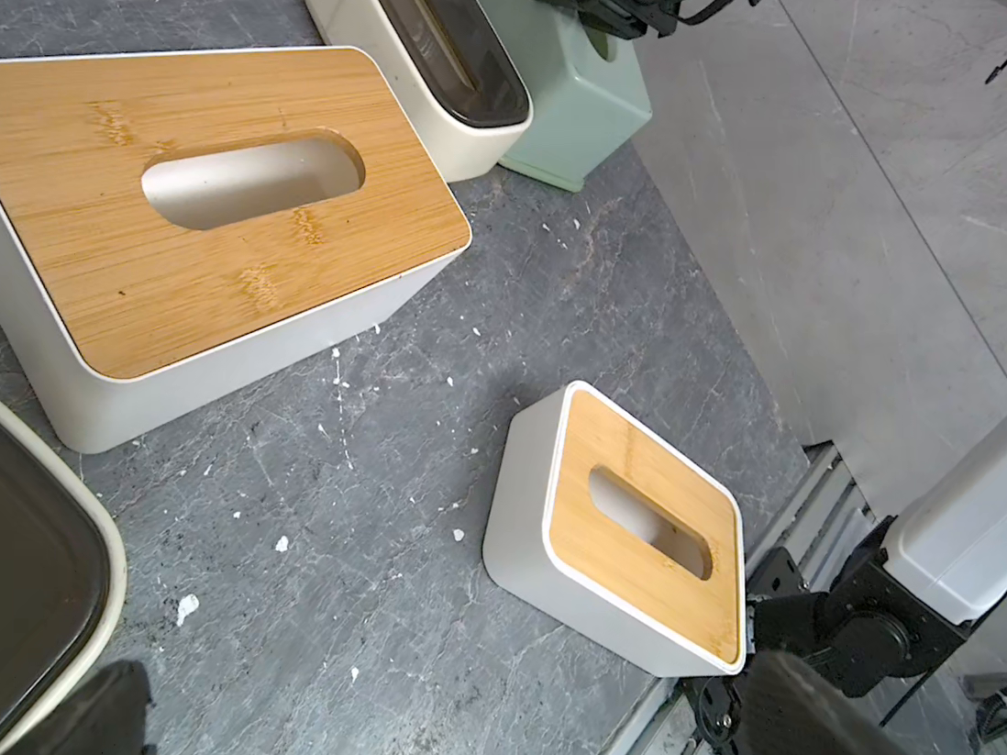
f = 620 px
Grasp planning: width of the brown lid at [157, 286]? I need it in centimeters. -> 12.7 centimeters.
